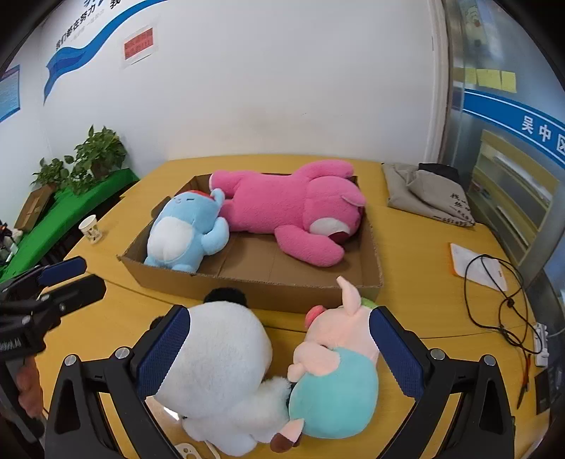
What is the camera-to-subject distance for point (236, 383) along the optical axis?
0.176m

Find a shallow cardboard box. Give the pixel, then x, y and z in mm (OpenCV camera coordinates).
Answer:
(282, 289), at (4, 60, 283)

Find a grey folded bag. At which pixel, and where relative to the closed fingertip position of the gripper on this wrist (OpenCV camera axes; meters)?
(427, 197), offset (0.433, -0.172, 0.388)

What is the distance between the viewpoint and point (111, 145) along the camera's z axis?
88.4 centimetres

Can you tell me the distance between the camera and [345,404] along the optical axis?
0.152 meters

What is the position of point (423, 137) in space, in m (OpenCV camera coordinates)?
(0.615, -0.454, 0.694)

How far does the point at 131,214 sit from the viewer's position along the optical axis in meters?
0.598

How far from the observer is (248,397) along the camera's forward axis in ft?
0.596

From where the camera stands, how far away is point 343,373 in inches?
6.79

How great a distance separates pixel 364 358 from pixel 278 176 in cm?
38.6

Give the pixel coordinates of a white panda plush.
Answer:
[219, 370]

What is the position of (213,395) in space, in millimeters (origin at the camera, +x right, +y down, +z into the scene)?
(-62, 142, 160)

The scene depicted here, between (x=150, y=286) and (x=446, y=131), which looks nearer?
(x=150, y=286)

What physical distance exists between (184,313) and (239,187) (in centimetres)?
40.0

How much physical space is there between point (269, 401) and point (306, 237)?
0.909 ft

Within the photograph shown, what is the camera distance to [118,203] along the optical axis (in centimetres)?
68.3

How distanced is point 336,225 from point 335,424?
1.038 ft

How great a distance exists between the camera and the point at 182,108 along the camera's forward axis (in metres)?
0.808

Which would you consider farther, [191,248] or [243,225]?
[243,225]

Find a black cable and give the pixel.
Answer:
(494, 278)

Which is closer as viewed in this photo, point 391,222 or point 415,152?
point 391,222

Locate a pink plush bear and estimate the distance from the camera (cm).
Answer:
(292, 208), 40.8 cm

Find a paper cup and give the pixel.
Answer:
(91, 230)
